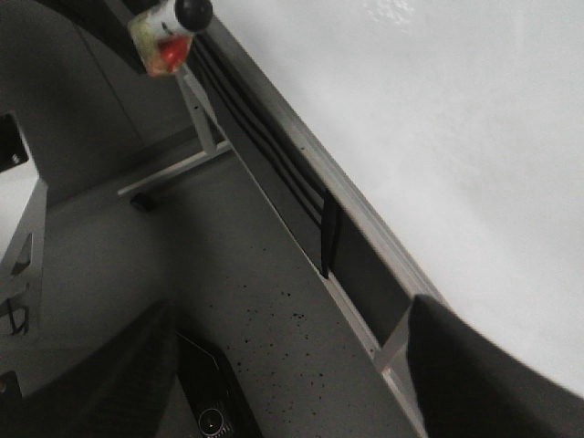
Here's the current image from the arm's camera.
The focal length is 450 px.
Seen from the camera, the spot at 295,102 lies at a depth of 38.2 centimetres.
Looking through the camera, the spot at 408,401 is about 62.8 centimetres away.
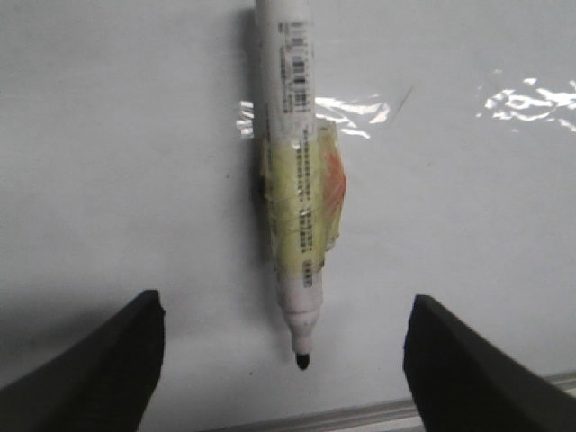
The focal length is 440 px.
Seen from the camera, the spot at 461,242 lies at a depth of 18.2 centimetres.
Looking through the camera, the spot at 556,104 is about 17.2 centimetres away.
